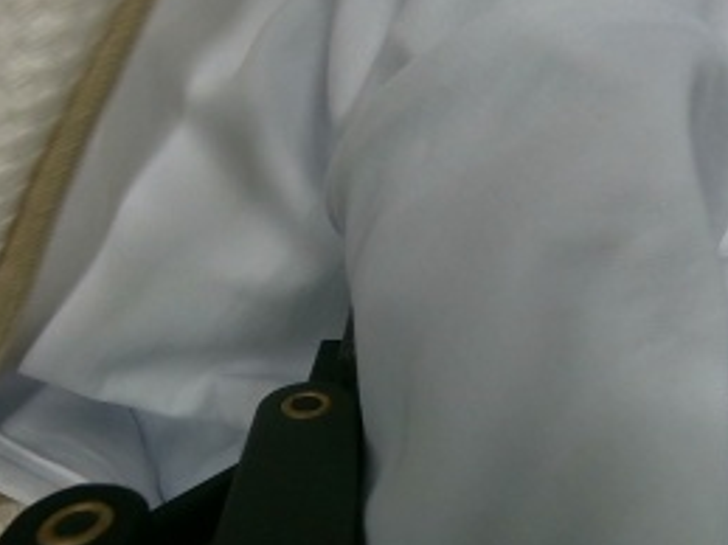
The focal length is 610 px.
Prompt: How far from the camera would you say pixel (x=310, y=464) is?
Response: Looks like 7 cm.

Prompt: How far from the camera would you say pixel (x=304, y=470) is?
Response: Looks like 7 cm.

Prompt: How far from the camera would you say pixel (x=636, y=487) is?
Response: Looks like 5 cm.

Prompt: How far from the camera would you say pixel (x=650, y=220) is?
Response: Looks like 6 cm.

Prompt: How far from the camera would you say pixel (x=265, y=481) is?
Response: Looks like 7 cm.

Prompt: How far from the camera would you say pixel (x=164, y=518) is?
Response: Looks like 7 cm.

